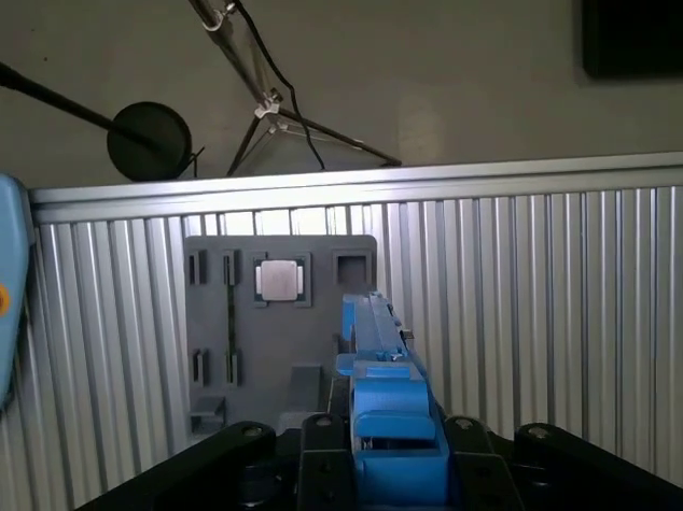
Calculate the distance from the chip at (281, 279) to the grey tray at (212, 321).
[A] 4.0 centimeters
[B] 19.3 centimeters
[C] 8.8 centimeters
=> C
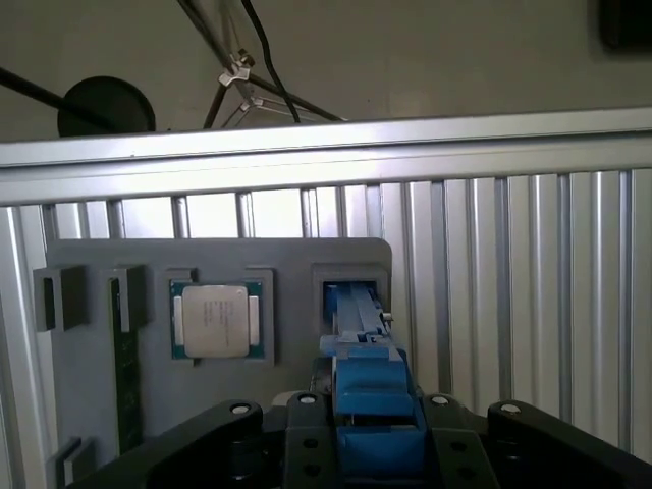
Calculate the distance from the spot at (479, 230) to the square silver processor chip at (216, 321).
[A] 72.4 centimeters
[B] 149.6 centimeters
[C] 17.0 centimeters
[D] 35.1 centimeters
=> C
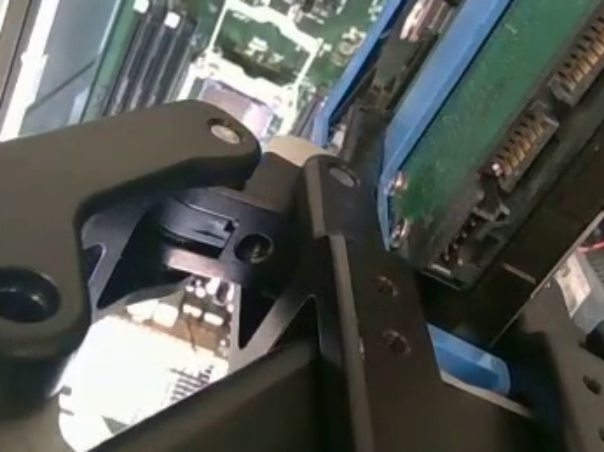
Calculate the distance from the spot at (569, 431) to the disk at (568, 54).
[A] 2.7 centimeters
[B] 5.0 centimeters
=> B
